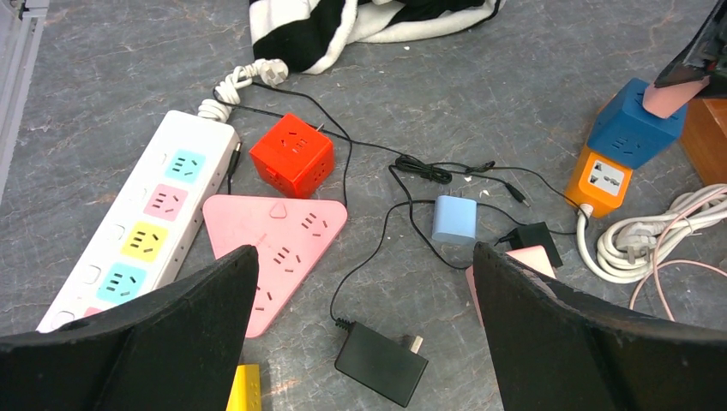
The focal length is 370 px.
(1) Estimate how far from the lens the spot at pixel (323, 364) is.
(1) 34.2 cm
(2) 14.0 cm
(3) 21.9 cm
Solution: (1) 34.2 cm
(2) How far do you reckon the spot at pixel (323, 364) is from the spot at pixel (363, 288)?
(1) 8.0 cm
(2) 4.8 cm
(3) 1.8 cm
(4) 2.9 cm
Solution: (1) 8.0 cm
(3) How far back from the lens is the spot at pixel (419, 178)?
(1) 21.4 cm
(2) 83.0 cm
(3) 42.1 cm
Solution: (3) 42.1 cm
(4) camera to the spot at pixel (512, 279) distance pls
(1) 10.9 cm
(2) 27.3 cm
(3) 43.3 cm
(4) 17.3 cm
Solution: (1) 10.9 cm
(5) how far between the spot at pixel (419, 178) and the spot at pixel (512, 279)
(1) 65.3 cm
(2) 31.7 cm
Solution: (2) 31.7 cm
